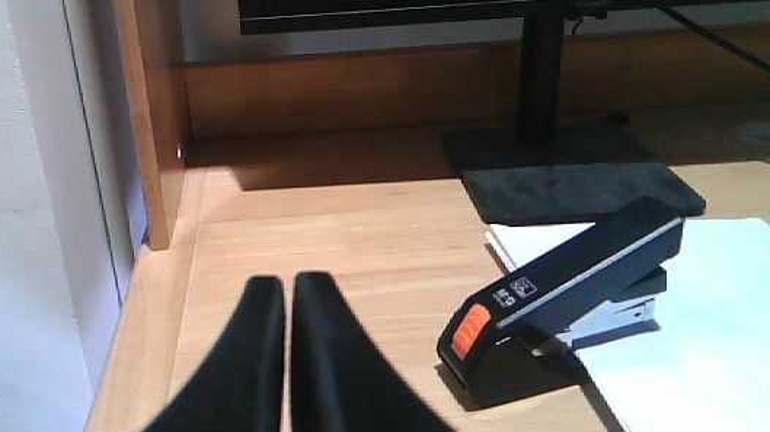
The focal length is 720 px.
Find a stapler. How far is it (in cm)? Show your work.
Pixel: (510, 345)
Edges: (458, 378), (679, 249)
Size in pixels = sqrt((679 - 458)**2 + (378 - 249)**2) = 256 px
Actual size ~ 14.3 cm
Distance from the camera = focal length * actual size / size in pixels = 720 * 14.3 / 256 = 40.2 cm
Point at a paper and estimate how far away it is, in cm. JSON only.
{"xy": [684, 386], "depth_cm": 39.2}
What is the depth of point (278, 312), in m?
0.10
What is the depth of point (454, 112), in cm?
76.2
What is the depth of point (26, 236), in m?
0.55
